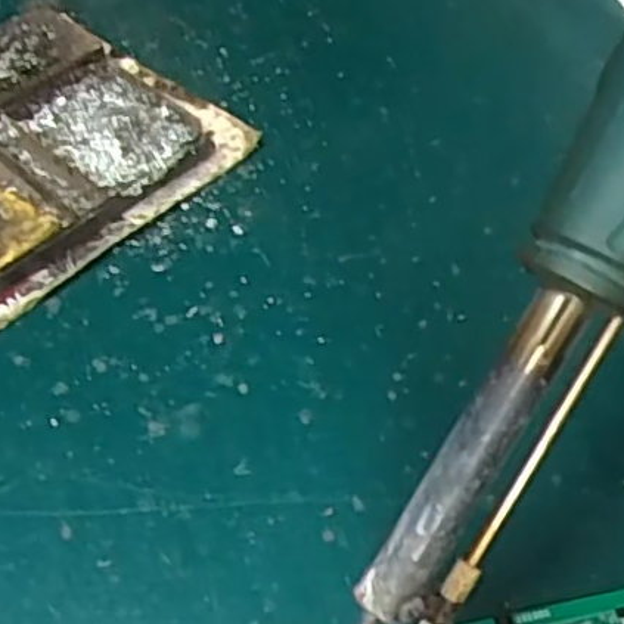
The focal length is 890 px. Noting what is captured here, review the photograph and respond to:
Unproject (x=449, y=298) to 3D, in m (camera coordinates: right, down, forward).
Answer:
(0.046, -0.004, 0.311)

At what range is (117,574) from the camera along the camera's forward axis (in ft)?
0.778

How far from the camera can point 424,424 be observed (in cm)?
27.7

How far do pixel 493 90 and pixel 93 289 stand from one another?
19.2 cm

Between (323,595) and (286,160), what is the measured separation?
17.5 cm

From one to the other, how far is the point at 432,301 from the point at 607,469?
78mm

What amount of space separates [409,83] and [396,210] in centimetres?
7.5

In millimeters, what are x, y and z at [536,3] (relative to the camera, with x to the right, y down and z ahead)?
(104, -144, 435)

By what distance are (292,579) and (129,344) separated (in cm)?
9.5

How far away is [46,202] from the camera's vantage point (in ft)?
1.035

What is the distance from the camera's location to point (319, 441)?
270 millimetres

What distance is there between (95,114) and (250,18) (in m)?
0.098

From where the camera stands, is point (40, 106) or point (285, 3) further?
point (285, 3)

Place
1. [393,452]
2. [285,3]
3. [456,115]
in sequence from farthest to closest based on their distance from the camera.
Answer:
[285,3], [456,115], [393,452]

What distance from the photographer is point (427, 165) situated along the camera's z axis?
1.158 feet

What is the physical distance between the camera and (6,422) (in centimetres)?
26.5

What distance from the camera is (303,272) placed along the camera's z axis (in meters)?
0.313

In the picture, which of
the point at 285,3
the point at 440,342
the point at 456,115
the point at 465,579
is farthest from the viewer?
the point at 285,3

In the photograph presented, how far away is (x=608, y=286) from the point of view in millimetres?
190

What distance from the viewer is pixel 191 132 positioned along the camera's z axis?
33.7cm

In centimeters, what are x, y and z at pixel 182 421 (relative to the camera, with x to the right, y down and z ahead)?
(-4.0, 3.3, 27.0)

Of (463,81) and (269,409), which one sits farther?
(463,81)

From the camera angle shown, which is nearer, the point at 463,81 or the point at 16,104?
the point at 16,104
